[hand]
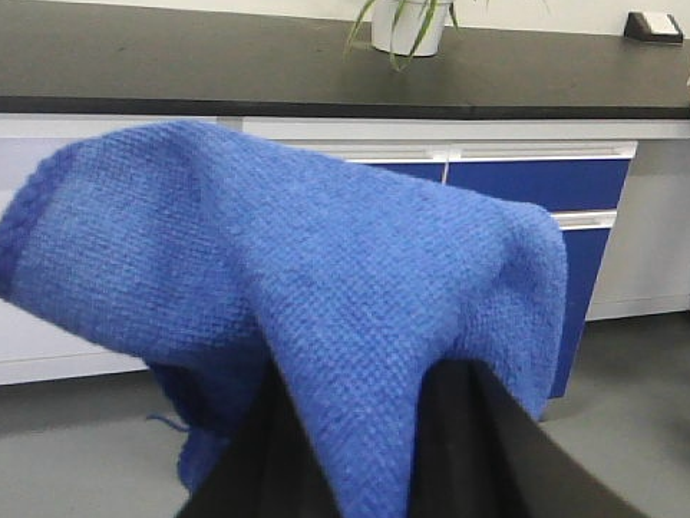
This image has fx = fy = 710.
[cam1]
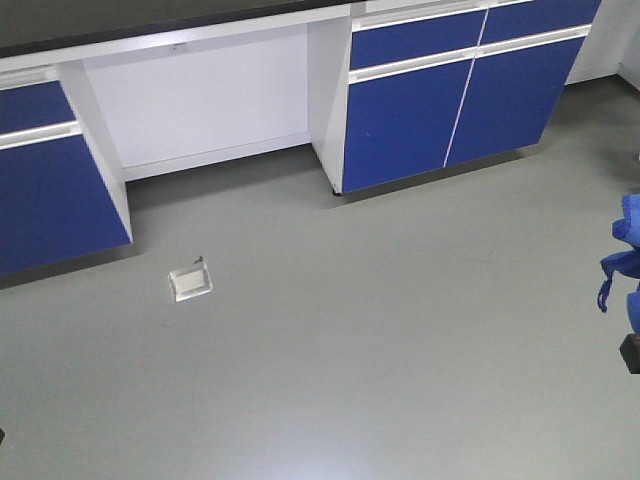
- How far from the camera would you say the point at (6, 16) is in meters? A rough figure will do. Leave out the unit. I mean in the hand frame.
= 1.41
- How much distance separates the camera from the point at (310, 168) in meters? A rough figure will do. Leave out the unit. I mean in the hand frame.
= 0.12
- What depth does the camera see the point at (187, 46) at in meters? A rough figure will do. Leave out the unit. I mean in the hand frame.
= 1.35
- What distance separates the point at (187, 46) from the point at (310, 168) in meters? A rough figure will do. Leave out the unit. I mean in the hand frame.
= 1.32
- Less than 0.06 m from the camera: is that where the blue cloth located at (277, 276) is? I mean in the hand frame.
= nope
